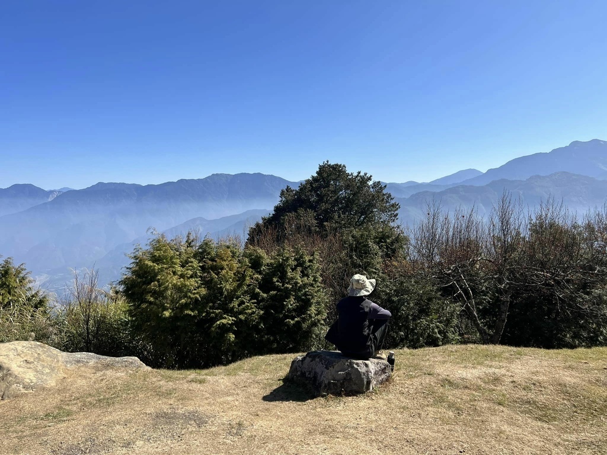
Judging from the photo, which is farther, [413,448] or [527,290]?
[527,290]

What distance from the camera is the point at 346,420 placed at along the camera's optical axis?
528 cm

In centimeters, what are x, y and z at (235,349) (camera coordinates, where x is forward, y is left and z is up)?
(1059, 218, -393)

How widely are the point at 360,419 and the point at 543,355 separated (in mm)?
6309

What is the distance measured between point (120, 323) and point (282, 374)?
6.67m

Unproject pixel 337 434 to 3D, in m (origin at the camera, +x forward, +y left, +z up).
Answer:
(4.84, -0.50, -3.04)

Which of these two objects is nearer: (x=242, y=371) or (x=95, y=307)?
(x=242, y=371)

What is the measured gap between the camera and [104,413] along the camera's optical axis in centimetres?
558

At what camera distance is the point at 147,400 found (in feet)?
20.2

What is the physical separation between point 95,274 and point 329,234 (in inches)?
548

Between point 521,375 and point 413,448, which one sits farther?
point 521,375

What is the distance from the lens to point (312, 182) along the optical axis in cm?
3297

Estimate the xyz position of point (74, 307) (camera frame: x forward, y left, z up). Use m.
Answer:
(11.64, 8.09, -2.82)

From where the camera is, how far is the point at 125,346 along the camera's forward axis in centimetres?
1110

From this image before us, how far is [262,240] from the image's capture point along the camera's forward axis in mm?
19859

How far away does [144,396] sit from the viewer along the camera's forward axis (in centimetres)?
641

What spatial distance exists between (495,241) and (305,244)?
9.43 m

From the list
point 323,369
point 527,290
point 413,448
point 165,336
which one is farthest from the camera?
point 527,290

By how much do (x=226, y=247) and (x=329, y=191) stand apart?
20626 millimetres

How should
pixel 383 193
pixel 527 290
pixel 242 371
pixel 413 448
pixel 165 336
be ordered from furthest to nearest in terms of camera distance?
1. pixel 383 193
2. pixel 527 290
3. pixel 165 336
4. pixel 242 371
5. pixel 413 448

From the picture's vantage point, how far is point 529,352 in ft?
29.4

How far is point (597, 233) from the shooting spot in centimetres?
1493

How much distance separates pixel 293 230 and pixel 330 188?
9.93 meters
